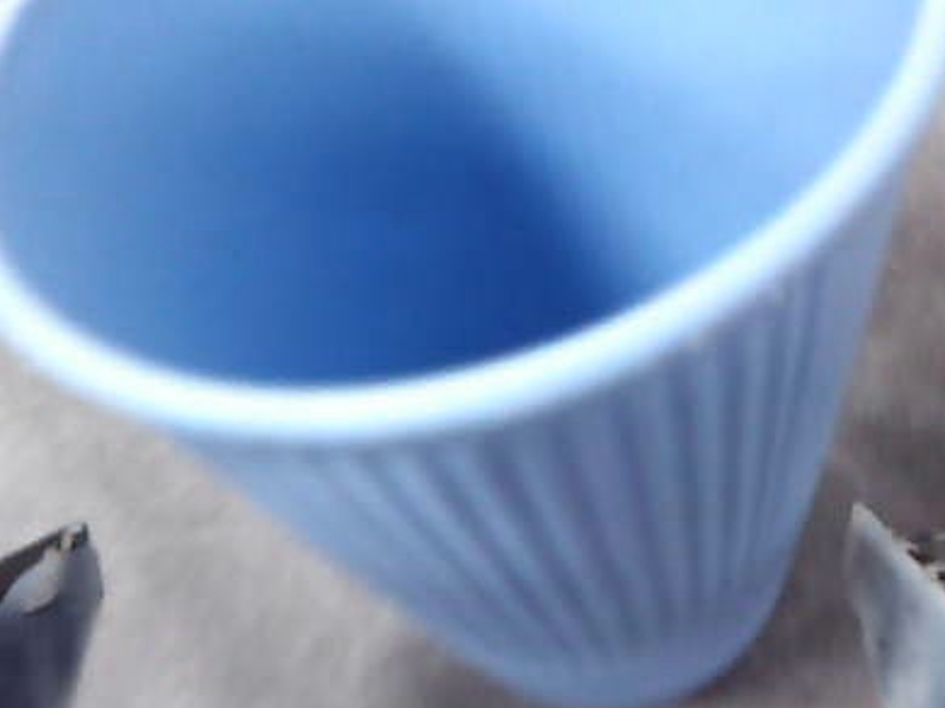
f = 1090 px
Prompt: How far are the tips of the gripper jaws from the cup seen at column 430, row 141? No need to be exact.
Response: That's about 5 centimeters.

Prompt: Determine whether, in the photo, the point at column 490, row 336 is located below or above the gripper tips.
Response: In the photo, the point at column 490, row 336 is above the gripper tips.

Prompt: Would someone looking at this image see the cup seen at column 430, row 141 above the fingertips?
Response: Yes.

